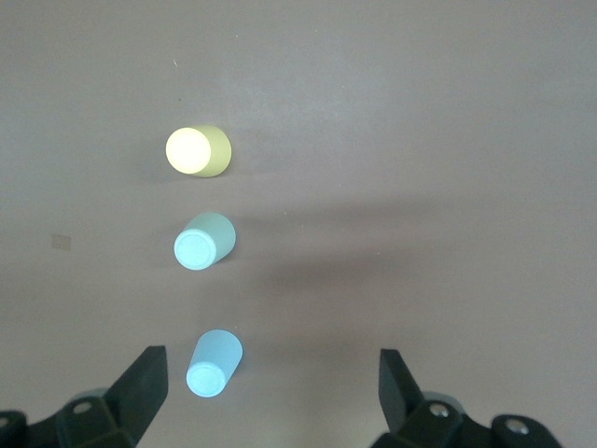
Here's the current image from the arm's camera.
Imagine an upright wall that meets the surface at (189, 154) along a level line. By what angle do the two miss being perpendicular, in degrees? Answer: ~2°
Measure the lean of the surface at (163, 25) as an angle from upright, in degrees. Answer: ~90°
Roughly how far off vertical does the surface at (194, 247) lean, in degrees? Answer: ~83°
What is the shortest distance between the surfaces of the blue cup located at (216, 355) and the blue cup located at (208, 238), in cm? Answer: ~13.6 cm
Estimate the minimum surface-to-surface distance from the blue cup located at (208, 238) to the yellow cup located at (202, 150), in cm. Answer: ~5.8 cm
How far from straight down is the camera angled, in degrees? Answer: ~11°
